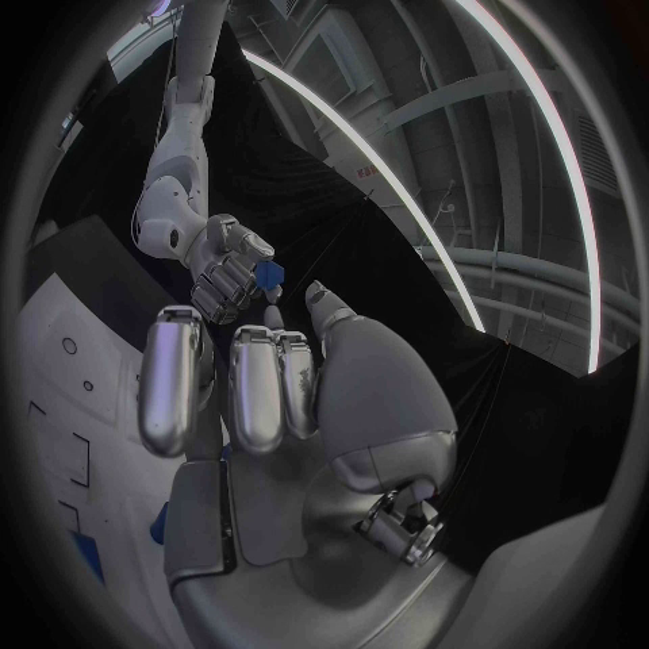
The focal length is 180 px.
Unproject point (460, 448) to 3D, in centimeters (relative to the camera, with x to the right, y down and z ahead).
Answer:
(72.8, 52.7, 69.5)

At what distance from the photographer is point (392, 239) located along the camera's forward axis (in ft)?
3.463

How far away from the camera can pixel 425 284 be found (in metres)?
0.998

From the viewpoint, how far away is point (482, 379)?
30.48 inches

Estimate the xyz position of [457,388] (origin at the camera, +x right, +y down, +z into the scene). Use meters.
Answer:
(0.736, 0.287, 0.791)

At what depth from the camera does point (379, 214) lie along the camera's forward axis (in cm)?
107.2

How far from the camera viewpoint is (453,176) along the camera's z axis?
146.5 centimetres

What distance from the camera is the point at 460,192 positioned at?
1522mm

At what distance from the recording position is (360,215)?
1.024m

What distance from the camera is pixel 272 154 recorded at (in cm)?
90.5

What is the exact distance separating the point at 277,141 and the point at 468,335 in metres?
1.518

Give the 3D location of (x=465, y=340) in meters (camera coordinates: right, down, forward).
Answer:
(0.833, 0.082, 0.848)

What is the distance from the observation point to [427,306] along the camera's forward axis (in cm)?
95.5
